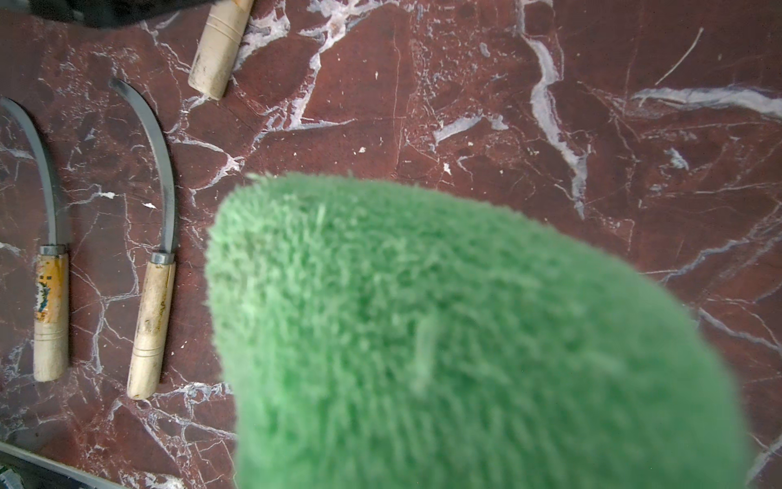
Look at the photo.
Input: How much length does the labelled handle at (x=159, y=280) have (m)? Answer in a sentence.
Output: The maximum extent of the labelled handle at (x=159, y=280) is roughly 0.126 m.
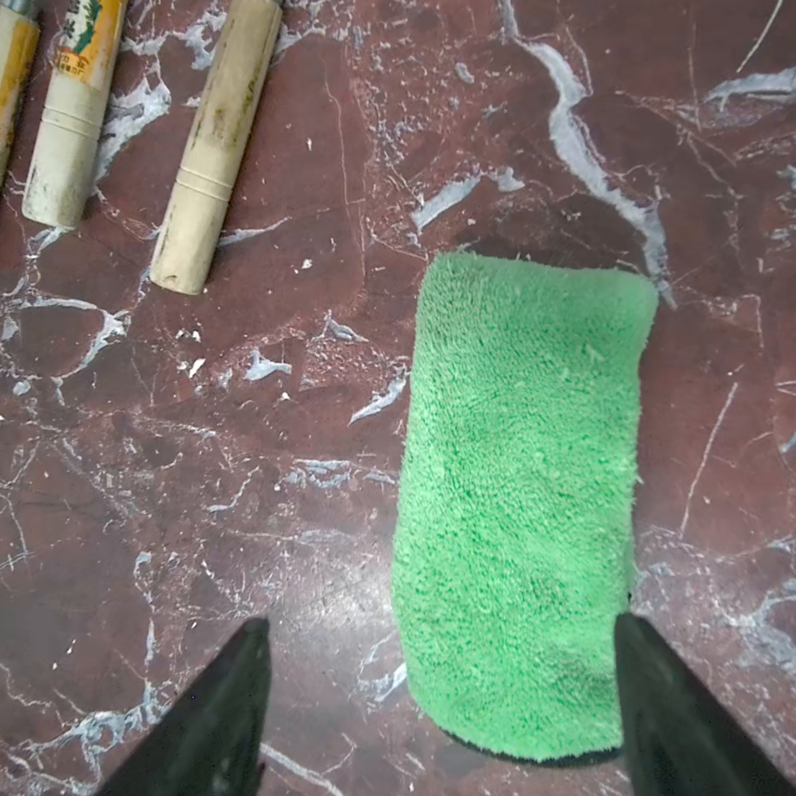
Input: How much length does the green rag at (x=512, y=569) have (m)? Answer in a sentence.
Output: The maximum extent of the green rag at (x=512, y=569) is roughly 0.156 m.
